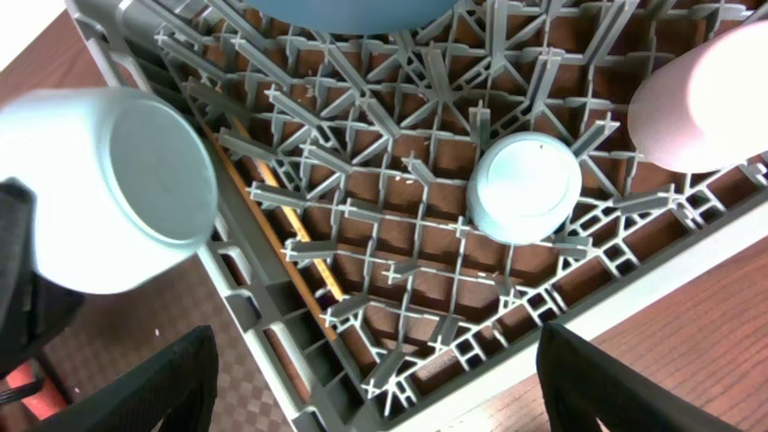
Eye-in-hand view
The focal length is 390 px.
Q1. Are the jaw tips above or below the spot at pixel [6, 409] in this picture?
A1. above

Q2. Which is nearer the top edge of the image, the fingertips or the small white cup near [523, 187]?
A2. the small white cup near [523, 187]

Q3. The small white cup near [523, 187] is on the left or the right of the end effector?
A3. right

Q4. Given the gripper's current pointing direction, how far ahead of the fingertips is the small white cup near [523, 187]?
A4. 5.3 in

